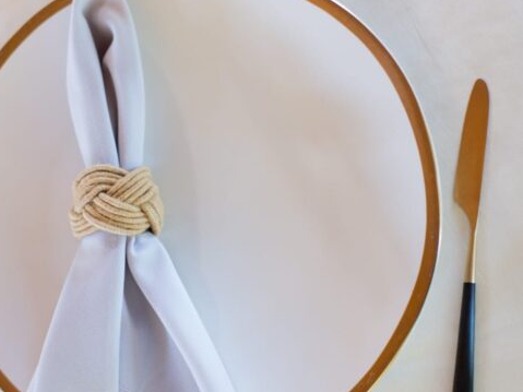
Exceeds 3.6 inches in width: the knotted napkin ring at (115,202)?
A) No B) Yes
A
